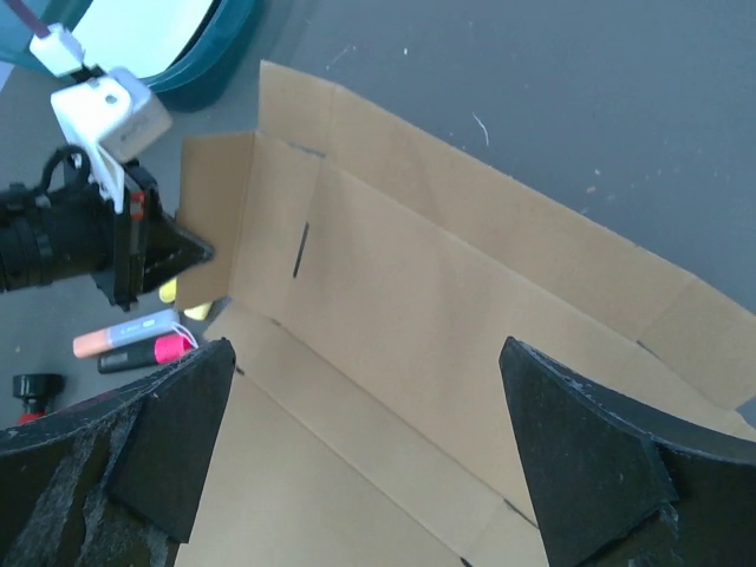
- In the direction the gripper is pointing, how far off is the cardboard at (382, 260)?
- 0.173 m
